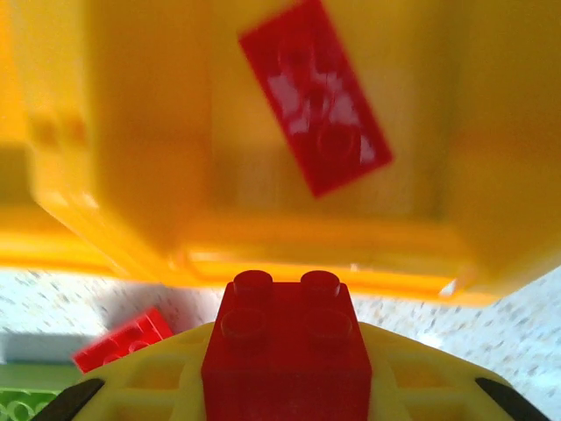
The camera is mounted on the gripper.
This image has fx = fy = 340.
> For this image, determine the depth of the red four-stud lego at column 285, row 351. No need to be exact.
68 millimetres
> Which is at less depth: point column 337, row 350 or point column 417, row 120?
Point column 337, row 350
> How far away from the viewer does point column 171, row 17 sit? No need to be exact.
111 millimetres
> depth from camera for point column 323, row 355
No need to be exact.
66 millimetres
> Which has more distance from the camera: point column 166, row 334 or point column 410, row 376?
Point column 166, row 334
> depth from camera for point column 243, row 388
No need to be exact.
64 millimetres
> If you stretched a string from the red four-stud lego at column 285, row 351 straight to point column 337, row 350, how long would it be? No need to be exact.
10 millimetres
